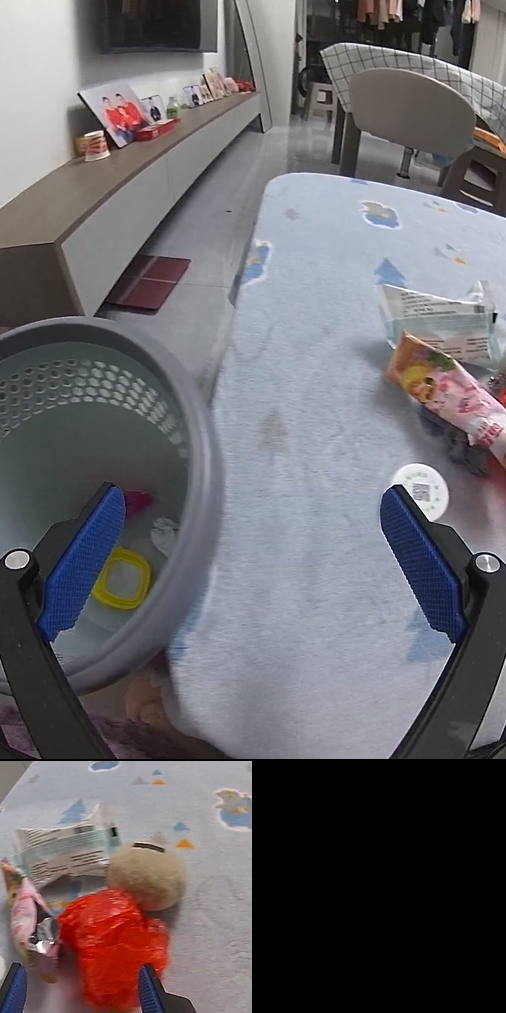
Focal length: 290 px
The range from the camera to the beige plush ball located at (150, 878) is 20.4 centimetres.
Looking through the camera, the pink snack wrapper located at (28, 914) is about 20.4 centimetres away.
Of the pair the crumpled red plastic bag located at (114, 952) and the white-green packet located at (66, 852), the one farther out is the white-green packet.
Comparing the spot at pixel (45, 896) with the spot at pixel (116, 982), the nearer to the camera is the spot at pixel (116, 982).
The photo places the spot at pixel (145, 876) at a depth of 20.4 centimetres.
